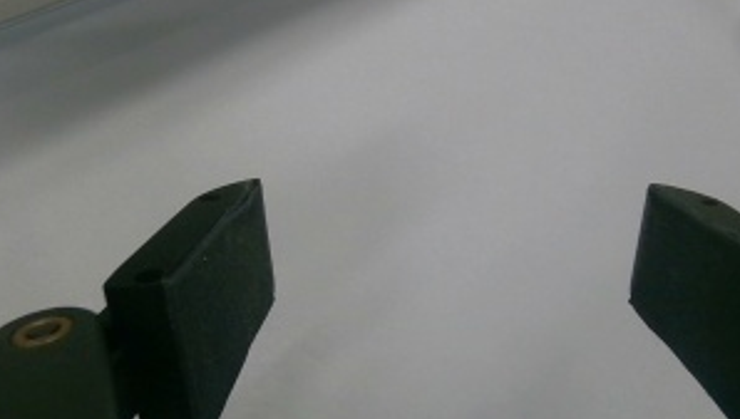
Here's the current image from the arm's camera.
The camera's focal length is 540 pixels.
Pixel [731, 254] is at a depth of 8 cm.
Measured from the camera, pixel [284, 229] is 18 cm away.
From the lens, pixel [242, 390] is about 16 cm away.
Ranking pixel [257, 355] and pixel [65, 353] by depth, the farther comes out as pixel [257, 355].
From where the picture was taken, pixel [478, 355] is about 18 cm away.
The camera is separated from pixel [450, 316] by 18 cm.
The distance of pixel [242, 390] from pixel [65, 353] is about 10 cm.
